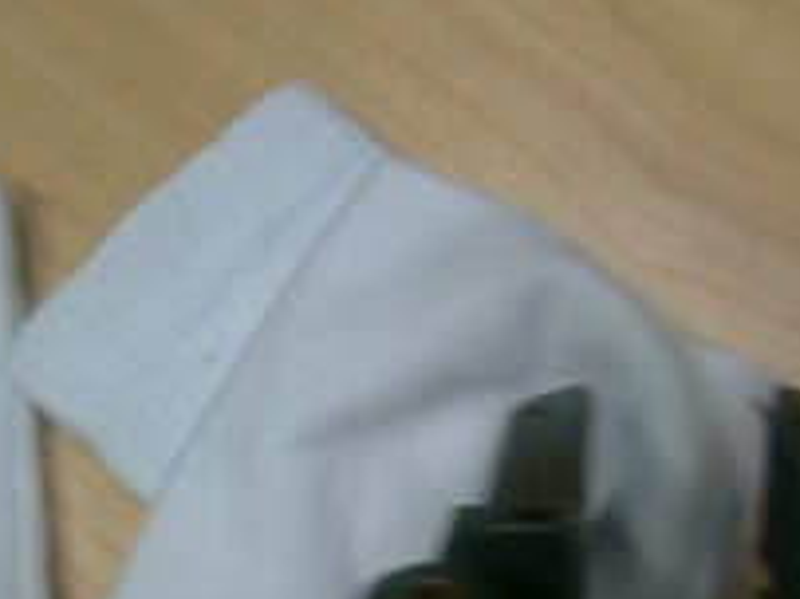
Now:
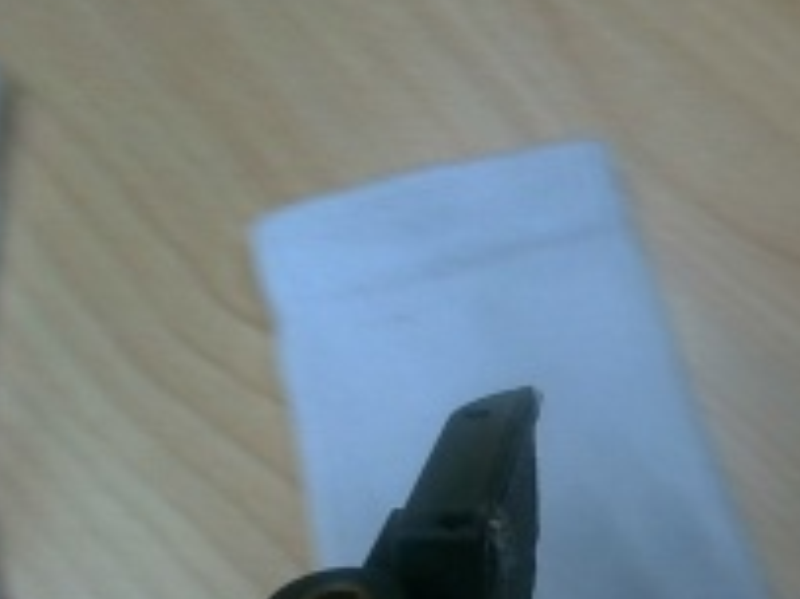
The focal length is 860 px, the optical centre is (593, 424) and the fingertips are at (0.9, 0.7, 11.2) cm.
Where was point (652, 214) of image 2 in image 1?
[772, 187]
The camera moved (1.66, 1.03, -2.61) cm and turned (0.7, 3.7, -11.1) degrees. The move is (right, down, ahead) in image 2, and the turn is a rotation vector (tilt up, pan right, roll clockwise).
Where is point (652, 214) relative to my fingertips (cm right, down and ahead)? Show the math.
In image 1: (772, 187)
Lens distortion: small
Without the rotation = (772, 187) rotated by (-0.7, -3.7, 11.1) degrees = (755, 234)
Parallax in x = 755 − 652 = 103 px
Pixels from centre = 755 − 593 = 162 px
Depth = (focal length × move right − pixels from centre × move ahead) ÷ parallax = (860 × 1.66 − 162 × (-2.61)) ÷ 103 = (1427.6 − (-422.82)) ÷ 103 = 1850.42 ÷ 103 = 18.0 cm
Right of the camera = (x − centre x) × depth ÷ focal length = (652 − 593) × 18.0 ÷ 860 = 1.2 cm
Down from the camera = (y − centre y) × depth ÷ focal length = (214 − 424) × 18.0 ÷ 860 = -4.4 cm
From the fingertips = (right, down, depth) − fingertips = (1.2, -4.4, 18.0) − (0.9, 0.7, 11.2) = (0.3, -5.1, 6.8) cm
If I closed now, would that point be between the fingertips? no
